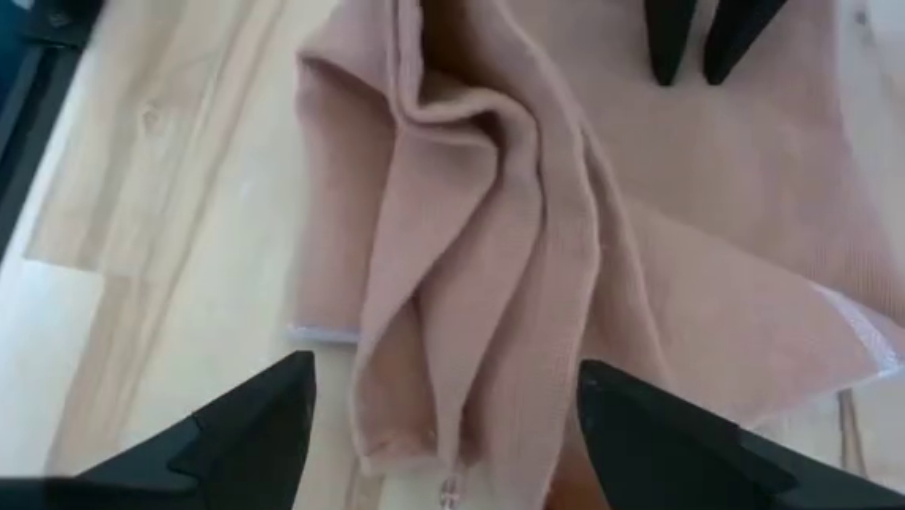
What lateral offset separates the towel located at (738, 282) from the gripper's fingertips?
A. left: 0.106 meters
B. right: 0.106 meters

B.

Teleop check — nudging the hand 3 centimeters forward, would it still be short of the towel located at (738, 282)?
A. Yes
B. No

A.

